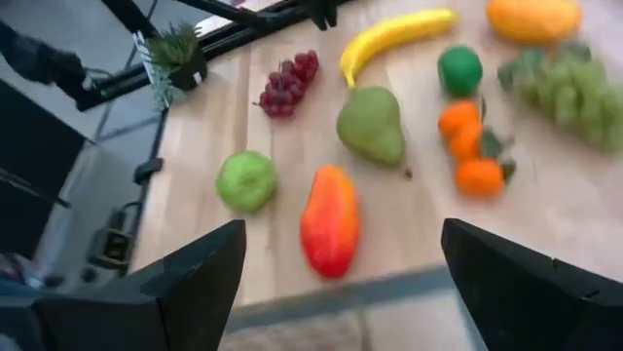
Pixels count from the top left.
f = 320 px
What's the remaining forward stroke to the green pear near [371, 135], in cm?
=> 24.9 centimetres
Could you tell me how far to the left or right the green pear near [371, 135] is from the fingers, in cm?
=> 5.4 centimetres to the right
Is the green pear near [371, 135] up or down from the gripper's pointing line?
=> down
